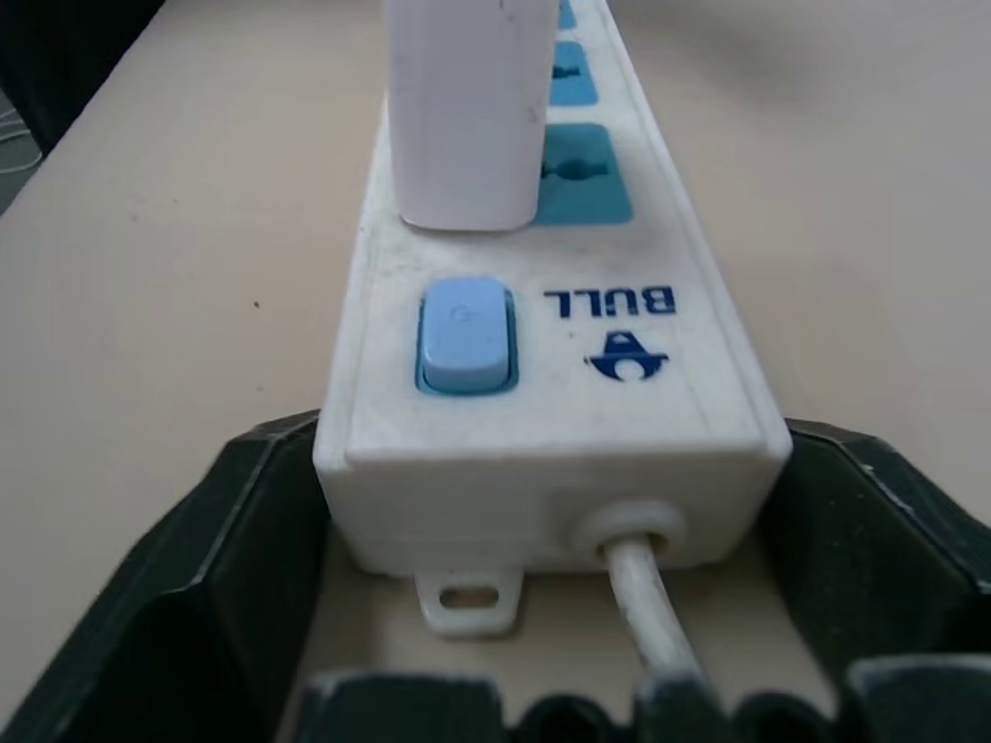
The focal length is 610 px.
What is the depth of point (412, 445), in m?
0.07
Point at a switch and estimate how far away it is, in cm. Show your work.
Pixel: (462, 332)
Edges: (417, 336), (514, 336)
Apparent size = 514 - 417 = 97 px
Physical size ≈ 1.2 cm
Distance = focal length × physical size / apparent size = 610 × 1.2 / 97 = 7.5 cm
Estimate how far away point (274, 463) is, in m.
0.07
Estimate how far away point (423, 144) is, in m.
0.09
